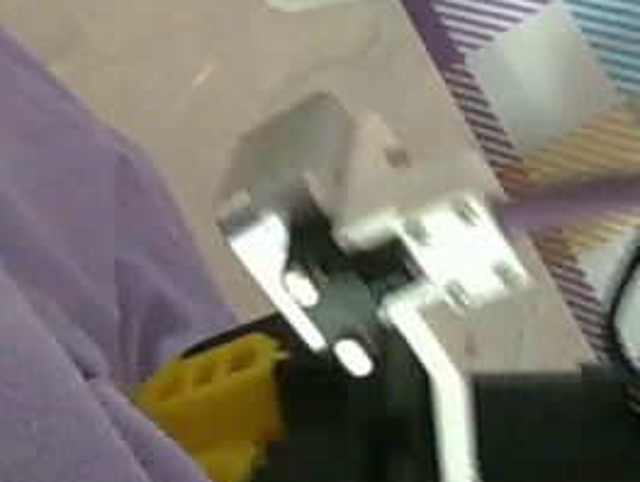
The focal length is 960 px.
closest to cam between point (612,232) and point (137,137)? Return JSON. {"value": "point (137,137)"}
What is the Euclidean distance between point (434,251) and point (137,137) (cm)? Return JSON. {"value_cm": 28.9}
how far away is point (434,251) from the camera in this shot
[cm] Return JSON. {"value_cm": 17.5}
